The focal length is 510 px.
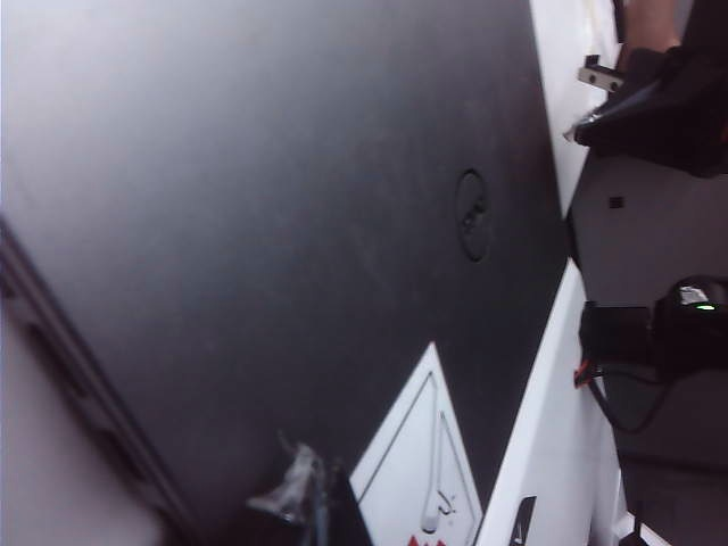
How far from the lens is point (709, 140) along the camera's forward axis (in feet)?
1.018

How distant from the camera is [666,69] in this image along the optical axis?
12.54 inches

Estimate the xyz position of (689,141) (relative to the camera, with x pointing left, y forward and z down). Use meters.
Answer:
(-0.193, 0.316, -0.081)

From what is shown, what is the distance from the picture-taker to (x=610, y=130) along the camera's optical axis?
306 mm

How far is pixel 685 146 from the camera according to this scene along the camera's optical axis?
0.318 m

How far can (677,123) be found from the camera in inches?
12.18

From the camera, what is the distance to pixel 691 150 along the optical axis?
318mm

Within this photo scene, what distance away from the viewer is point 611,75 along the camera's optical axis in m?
0.368

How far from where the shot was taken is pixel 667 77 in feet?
1.035

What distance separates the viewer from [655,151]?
320 mm

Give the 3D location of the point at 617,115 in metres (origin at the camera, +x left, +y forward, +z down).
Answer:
(-0.142, 0.303, -0.093)
